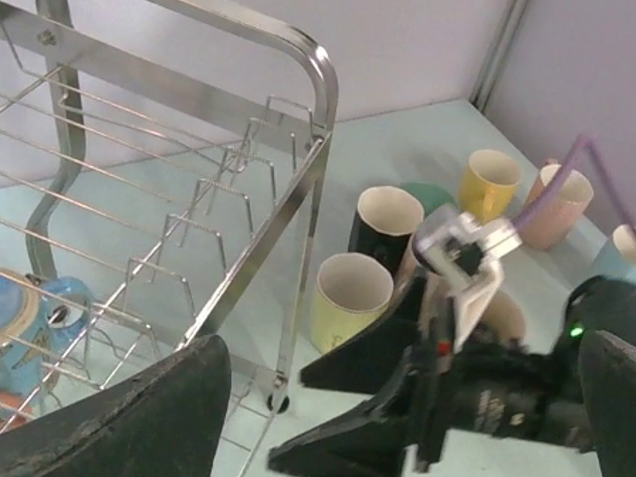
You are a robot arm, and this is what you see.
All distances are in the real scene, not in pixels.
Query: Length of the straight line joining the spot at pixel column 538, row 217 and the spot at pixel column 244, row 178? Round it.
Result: 43 cm.
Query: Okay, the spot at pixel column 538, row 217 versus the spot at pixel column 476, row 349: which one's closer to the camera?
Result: The spot at pixel column 476, row 349.
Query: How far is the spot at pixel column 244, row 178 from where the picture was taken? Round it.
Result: 90 cm.
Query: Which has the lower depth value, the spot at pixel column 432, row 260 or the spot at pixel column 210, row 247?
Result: The spot at pixel column 432, row 260.
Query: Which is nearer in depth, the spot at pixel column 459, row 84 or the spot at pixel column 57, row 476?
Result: The spot at pixel column 57, row 476.
